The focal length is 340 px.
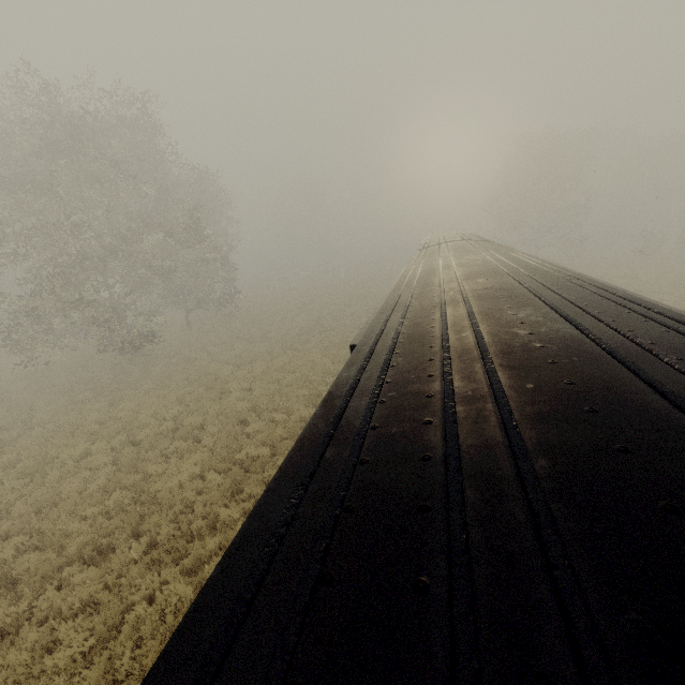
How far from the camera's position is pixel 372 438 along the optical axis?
6.76 feet

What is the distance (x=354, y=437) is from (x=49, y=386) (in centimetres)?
2498

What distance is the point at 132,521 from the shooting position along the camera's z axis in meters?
8.49

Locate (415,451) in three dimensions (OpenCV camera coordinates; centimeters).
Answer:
(39, 58, 182)

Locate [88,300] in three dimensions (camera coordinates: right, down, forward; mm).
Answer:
(-14322, -2346, 19298)

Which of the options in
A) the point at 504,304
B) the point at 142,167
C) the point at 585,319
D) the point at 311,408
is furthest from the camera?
the point at 142,167

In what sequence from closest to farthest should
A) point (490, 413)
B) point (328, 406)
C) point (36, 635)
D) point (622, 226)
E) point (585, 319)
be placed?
point (490, 413) → point (328, 406) → point (585, 319) → point (36, 635) → point (622, 226)

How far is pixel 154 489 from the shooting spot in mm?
10158

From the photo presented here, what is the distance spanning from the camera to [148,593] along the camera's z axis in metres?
7.15

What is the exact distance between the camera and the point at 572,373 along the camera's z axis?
7.32 feet

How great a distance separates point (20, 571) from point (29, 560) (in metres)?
0.57

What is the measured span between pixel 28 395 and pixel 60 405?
3.50 m

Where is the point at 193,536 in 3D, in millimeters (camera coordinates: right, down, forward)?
(-3770, 4909, 8670)

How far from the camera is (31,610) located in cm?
702

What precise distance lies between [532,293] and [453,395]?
298 cm

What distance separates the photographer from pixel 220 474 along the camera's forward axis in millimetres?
10763

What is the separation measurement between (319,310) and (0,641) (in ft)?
87.1

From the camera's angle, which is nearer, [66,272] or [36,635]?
[36,635]

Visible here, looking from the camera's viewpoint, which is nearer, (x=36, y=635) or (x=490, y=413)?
(x=490, y=413)

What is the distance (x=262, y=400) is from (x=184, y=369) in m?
7.71

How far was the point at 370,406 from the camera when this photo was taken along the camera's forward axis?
7.93 ft

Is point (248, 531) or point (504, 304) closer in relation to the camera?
point (248, 531)
